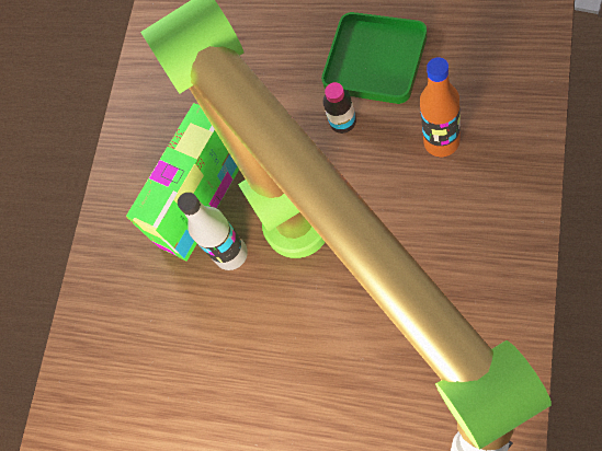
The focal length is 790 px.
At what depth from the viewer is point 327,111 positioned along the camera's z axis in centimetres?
133.0

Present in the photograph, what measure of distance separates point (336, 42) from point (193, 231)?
477 mm

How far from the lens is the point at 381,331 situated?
49.13 inches

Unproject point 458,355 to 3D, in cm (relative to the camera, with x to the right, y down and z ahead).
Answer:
(17.1, 14.1, 85.3)

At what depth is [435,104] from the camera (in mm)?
1193

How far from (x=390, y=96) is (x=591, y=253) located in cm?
96.2

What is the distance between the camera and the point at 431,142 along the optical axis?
4.264 feet

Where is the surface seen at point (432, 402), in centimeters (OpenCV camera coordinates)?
(20.0, 26.9, 119.3)

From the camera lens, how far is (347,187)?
0.896 meters

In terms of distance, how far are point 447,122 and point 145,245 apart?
56.0 cm

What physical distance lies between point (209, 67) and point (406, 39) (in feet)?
2.011

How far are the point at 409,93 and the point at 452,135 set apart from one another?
0.144 metres

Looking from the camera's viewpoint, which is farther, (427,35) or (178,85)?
(427,35)

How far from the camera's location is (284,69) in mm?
1459

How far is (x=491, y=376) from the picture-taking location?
0.845 metres

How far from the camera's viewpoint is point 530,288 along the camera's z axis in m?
1.228

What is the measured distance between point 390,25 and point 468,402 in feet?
2.687

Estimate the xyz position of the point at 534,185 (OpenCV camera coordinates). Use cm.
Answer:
(37.7, -6.4, 128.7)

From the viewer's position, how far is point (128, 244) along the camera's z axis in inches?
54.74
